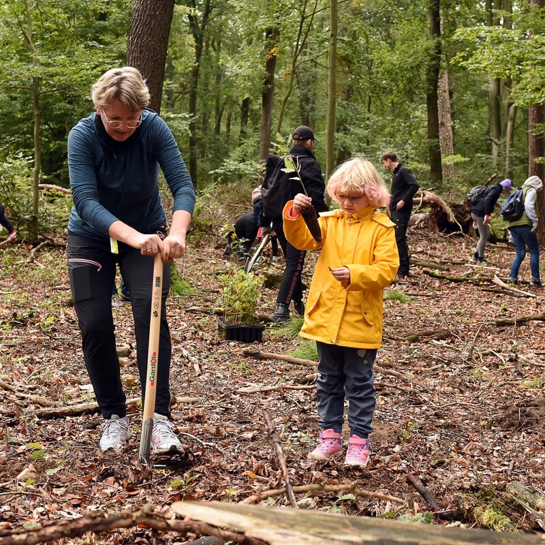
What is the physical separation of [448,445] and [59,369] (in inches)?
132

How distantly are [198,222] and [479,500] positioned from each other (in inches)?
447

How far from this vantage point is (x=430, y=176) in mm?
22375

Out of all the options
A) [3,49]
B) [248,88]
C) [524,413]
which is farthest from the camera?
[248,88]

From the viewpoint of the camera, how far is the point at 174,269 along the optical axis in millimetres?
8719

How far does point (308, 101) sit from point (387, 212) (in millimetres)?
17743

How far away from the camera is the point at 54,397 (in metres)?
4.63

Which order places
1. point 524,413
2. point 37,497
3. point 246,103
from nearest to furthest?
point 37,497 → point 524,413 → point 246,103

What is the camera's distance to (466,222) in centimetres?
1709

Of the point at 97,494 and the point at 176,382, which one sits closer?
the point at 97,494

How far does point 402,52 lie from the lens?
19891 mm

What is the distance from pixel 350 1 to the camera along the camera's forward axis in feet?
80.2

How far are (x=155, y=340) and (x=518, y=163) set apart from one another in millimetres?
26360

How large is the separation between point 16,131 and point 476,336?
49.7 feet

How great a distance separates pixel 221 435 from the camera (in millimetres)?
4035

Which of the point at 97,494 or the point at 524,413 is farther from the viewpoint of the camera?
the point at 524,413

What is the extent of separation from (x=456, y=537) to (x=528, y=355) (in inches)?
219

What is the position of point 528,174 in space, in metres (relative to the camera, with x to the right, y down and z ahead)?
(7.18, -2.74, 16.91)

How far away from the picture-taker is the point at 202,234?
13625 mm

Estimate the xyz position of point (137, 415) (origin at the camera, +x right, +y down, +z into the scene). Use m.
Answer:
(-0.94, 1.00, 4.23)

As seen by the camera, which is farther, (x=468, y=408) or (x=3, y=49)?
(x=3, y=49)

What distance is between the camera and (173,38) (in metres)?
22.3

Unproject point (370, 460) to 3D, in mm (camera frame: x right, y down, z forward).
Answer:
(616, 1178, 3777)
